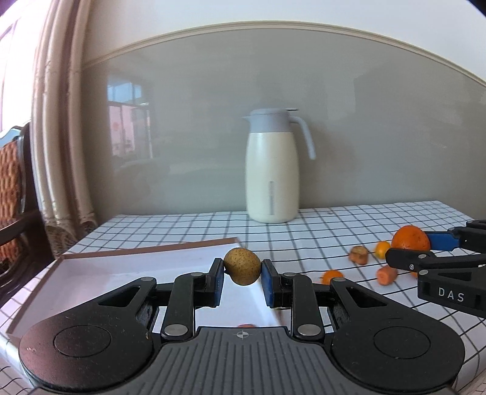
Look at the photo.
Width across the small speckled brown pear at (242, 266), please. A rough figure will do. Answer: 27 millimeters.
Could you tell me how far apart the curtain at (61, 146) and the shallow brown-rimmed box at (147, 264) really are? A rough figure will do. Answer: 531 millimeters.
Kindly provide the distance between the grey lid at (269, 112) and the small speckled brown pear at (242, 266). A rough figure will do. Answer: 435 millimeters.
